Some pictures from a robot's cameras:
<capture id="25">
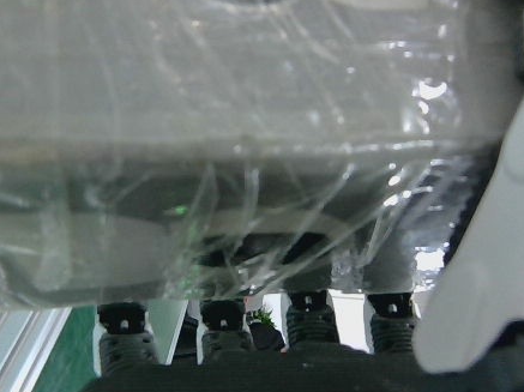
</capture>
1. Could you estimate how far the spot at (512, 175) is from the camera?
Approximately 4in.
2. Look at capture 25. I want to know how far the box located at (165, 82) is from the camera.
Approximately 4in.
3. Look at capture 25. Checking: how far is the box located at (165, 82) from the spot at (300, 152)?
Approximately 1in.
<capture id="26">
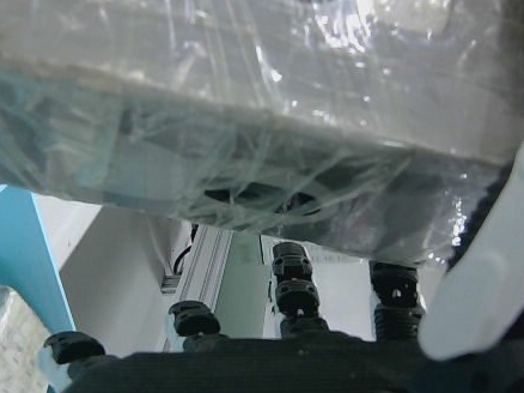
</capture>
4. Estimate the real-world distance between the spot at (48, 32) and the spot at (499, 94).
Approximately 4in.
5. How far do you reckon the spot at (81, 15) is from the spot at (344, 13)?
Approximately 2in.
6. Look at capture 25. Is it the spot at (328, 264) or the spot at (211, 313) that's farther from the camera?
The spot at (211, 313).
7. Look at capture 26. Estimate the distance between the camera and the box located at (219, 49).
Approximately 4in.
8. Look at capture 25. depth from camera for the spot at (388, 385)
Approximately 4in.
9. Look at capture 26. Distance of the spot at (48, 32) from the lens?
Approximately 4in.
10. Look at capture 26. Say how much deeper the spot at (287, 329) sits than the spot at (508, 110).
Approximately 3in.
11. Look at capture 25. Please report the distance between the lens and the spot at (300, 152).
Approximately 4in.
